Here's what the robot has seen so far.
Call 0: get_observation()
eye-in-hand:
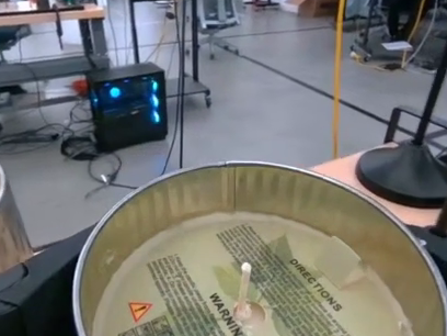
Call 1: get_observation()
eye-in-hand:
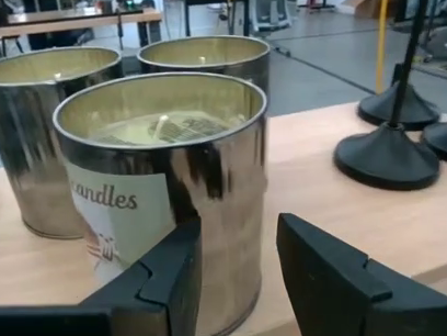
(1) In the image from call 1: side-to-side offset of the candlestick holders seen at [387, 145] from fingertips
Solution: My estimate is 11.6 cm to the right.
